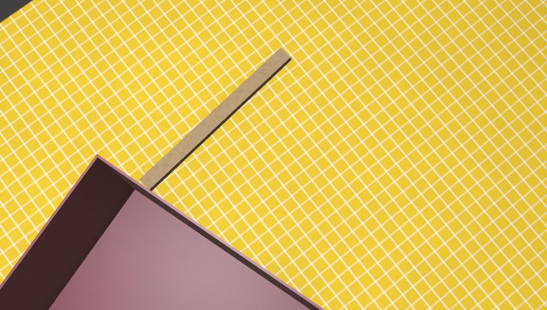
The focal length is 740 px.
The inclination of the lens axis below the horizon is 78°.
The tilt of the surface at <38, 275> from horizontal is 90°.
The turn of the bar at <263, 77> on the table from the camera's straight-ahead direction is 45°.
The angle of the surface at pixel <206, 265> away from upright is 90°.
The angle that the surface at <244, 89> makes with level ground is 0°.
